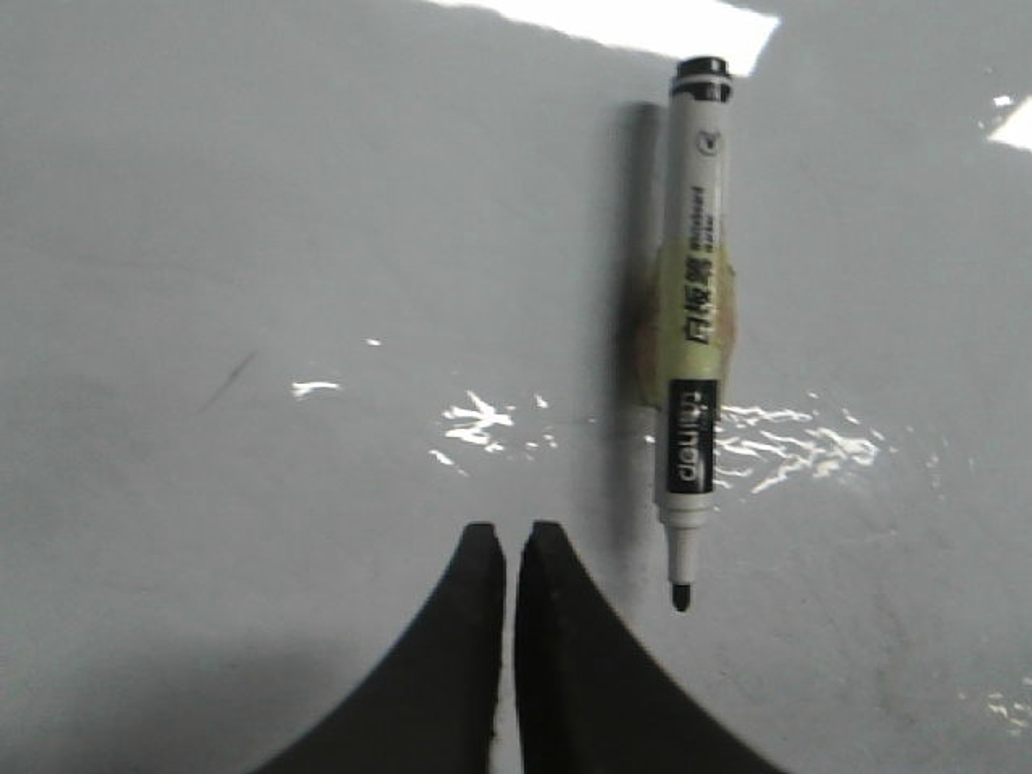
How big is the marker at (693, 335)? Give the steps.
Physical size ≈ 13.8 cm
Edges: (688, 605), (700, 59)
Size in the image = √((700 − 688)² + (605 − 59)²) = 546 px
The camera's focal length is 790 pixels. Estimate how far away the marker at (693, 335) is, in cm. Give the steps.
Distance = focal length × physical size / size in the image = 790 × 13.8 / 546 = 20.0 cm
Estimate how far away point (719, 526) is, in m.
0.233
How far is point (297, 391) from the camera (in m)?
0.191
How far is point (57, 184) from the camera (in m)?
0.172
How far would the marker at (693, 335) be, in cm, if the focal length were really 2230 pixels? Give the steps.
Distance = focal length × physical size / size in the image = 2230 × 13.8 / 546 = 56.4 cm
